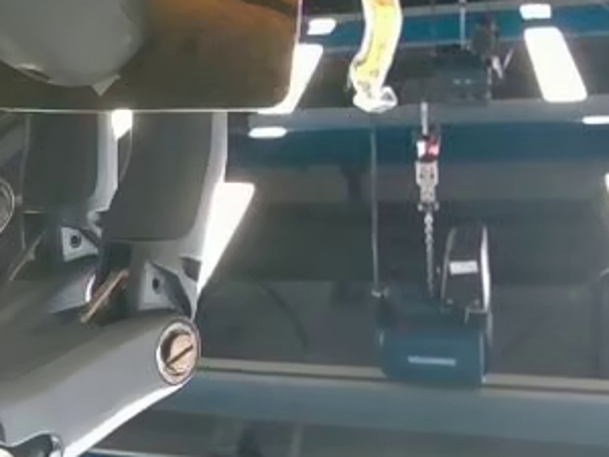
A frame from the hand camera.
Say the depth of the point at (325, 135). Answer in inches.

about 147.2 inches

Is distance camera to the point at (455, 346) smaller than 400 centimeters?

yep

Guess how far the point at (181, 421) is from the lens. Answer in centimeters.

about 260.3 centimeters

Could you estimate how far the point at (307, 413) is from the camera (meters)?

about 2.510 meters

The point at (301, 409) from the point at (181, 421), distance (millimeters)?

about 366 millimeters

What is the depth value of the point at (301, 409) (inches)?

about 98.8 inches

